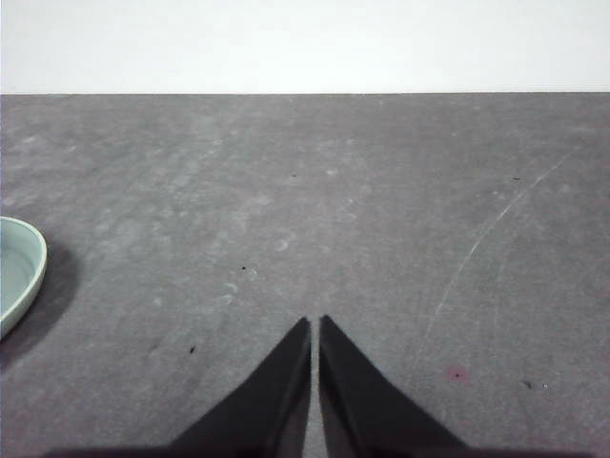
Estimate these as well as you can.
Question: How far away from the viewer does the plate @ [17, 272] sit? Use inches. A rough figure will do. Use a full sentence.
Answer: From where the picture was taken, the plate @ [17, 272] is about 13 inches away.

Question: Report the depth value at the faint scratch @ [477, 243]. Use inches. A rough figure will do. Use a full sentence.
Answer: Looking through the camera, the faint scratch @ [477, 243] is about 14 inches away.

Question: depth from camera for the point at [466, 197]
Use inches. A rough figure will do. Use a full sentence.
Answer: The distance between the lens and the point at [466, 197] is 16 inches.

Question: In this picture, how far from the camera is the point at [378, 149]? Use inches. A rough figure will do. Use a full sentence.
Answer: In camera coordinates, the point at [378, 149] has a depth of 20 inches.

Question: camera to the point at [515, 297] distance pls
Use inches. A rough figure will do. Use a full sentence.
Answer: Relative to the camera, the point at [515, 297] sits at a depth of 12 inches.

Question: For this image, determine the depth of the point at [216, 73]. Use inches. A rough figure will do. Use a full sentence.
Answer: The range from the camera to the point at [216, 73] is 27 inches.

